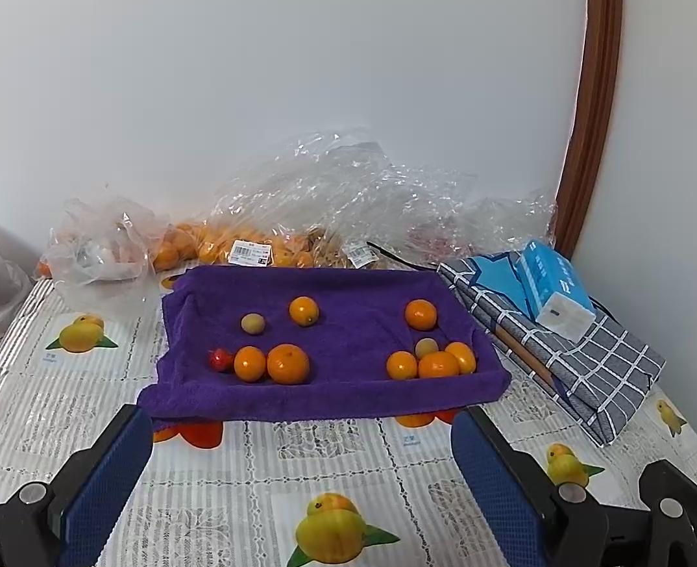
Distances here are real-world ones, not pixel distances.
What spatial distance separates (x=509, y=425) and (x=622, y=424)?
0.495 feet

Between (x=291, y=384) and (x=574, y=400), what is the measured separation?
0.32m

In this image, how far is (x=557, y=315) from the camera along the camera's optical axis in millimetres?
495

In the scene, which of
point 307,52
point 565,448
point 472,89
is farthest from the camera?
point 472,89

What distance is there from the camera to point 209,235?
567mm

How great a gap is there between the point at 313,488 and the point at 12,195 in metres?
0.67

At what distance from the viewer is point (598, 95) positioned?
0.63 m

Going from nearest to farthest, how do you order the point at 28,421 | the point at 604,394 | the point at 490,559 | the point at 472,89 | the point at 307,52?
1. the point at 490,559
2. the point at 28,421
3. the point at 604,394
4. the point at 307,52
5. the point at 472,89

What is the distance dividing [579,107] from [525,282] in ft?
1.42

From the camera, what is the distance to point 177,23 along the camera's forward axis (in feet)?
1.49

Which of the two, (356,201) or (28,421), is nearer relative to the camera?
(28,421)

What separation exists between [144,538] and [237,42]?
2.016 ft

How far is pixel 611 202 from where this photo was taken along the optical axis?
679mm

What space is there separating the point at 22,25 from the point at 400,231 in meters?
0.72

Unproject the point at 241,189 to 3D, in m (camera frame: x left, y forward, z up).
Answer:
(0.165, 0.595, 0.147)

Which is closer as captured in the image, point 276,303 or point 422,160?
point 276,303

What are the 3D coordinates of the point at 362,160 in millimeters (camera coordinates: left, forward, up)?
(-25, 630, 201)

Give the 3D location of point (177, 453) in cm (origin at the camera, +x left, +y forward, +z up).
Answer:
(14.2, 29.3, -14.4)

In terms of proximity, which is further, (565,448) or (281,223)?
(281,223)

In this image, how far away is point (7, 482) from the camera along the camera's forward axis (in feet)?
0.69

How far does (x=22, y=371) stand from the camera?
12.45 inches

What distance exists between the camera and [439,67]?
59.3 cm

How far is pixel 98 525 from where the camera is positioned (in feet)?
0.21
